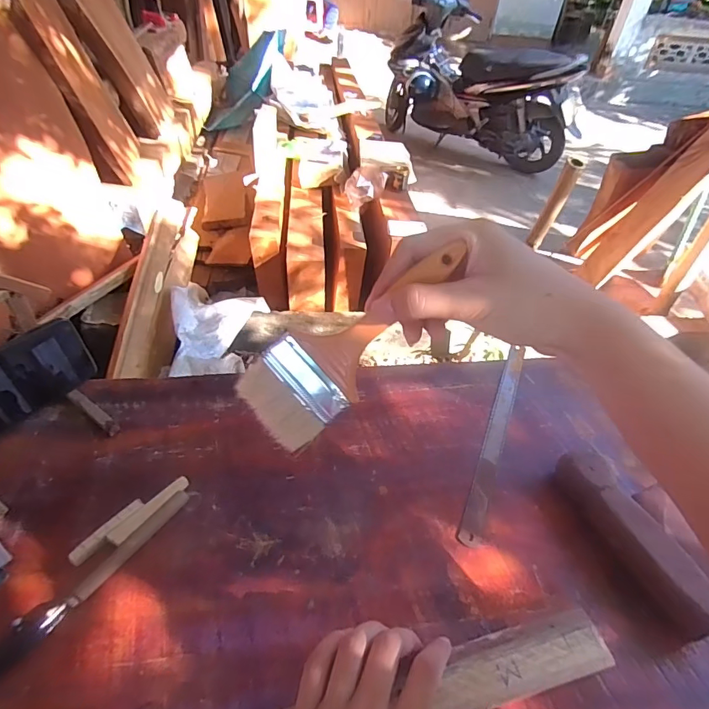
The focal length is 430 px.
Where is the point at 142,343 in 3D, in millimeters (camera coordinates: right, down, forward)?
(-738, -40, 1511)

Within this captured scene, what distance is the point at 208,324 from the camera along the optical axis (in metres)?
1.570

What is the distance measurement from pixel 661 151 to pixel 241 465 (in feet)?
8.632

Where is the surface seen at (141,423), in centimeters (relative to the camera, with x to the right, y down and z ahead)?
(-22.7, 7.3, 46.6)

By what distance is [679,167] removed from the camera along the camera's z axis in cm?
162.0

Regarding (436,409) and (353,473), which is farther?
(436,409)

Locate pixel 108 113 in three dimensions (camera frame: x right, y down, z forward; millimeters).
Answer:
(-1223, -1197, 2115)

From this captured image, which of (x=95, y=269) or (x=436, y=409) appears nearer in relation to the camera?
(x=436, y=409)

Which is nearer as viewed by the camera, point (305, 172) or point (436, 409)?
point (436, 409)

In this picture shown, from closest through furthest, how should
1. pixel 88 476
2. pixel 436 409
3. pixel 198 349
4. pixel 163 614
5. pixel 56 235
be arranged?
pixel 163 614 → pixel 88 476 → pixel 436 409 → pixel 198 349 → pixel 56 235

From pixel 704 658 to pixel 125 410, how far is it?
0.565 metres

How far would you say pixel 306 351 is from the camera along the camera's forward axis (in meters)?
0.306

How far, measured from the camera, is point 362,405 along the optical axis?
0.501 m

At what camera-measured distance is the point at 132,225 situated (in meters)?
2.025

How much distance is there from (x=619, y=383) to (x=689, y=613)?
0.766 ft

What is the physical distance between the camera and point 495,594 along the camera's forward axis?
36.5 centimetres

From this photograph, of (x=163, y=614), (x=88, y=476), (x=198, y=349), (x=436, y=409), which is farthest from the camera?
(x=198, y=349)

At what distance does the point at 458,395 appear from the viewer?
1.721ft

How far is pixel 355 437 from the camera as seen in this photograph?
1.533ft

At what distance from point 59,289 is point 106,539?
1.776 metres

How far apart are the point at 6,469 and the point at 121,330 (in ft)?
3.862

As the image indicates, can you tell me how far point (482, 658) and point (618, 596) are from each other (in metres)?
0.143

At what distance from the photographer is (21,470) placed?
1.355 ft
